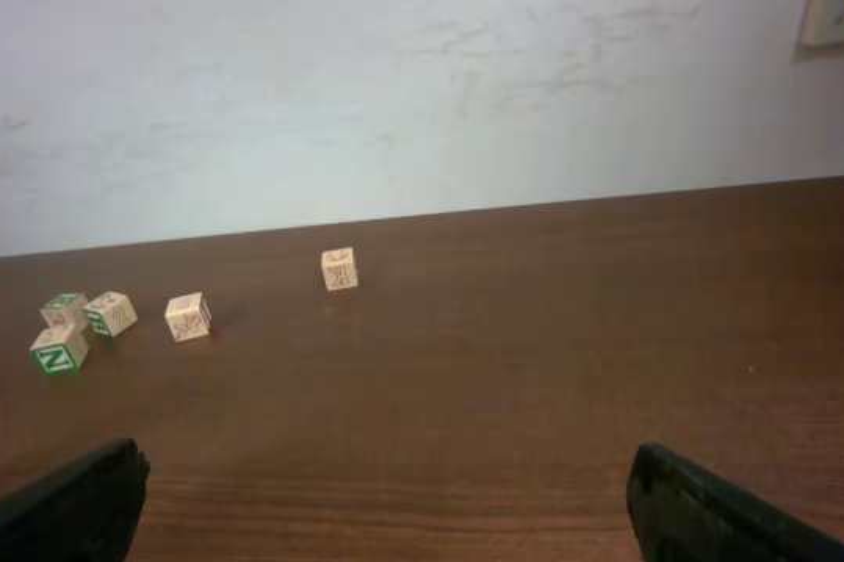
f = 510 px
What's the z-distance of the green-marked cube located at (60, 349) from the camera?
A: 17.1 inches
B: 6.6 inches
C: 27.4 inches
D: 10.6 inches
Answer: A
Planning a pinch grasp on the block located at (111, 313): how wide is it?
A: 0.9 inches
B: 1.6 inches
Answer: B
